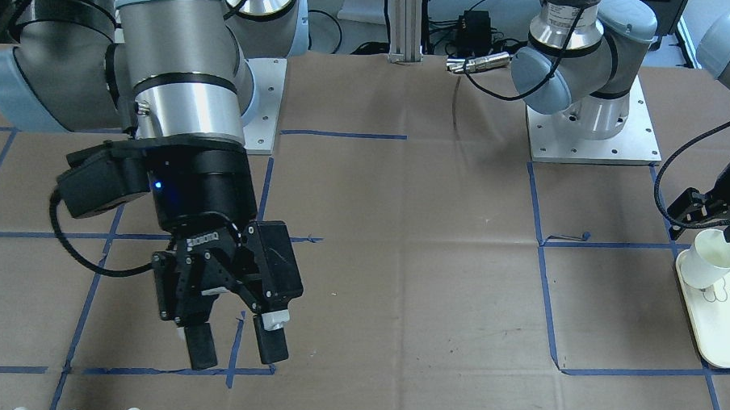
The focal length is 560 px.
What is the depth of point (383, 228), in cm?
98.8
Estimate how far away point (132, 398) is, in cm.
81.3
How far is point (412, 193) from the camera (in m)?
1.03
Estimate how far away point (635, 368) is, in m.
0.88
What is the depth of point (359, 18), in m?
2.30
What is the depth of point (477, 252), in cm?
97.1
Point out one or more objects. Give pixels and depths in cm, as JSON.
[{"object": "aluminium frame post", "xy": [404, 10], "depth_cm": 109.0}]
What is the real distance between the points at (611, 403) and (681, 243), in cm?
33.9
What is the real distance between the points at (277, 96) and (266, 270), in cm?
83.4
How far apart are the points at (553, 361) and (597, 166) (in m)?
0.42
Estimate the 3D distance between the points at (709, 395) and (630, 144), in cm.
50.4
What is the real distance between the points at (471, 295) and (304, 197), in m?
0.35
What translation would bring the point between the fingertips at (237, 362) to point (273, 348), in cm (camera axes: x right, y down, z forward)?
4.0, -1.6, -3.8
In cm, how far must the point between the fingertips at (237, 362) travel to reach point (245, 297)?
6.5
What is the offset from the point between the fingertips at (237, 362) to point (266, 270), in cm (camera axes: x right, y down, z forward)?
4.0, -7.3, -5.1
